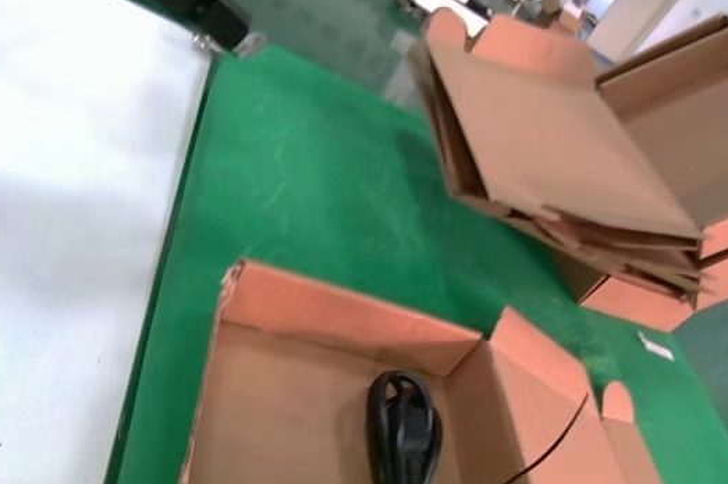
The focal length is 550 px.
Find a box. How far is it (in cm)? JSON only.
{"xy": [718, 138], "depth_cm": 63.3}
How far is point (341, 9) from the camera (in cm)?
319.4
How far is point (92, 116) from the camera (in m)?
0.423
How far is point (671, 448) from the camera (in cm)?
55.2
